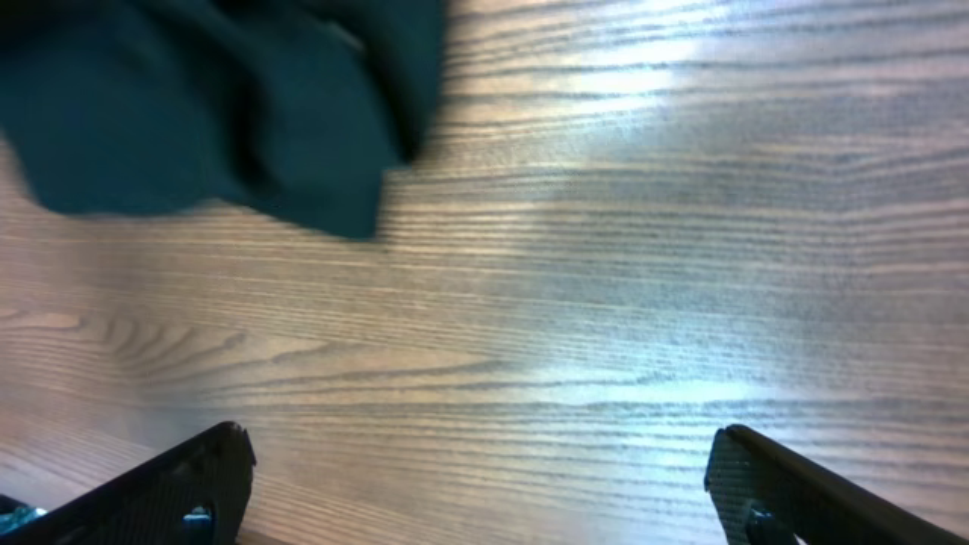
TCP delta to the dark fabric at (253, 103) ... left 4.3 inches; up 1.9 inches; forward 6.7 inches
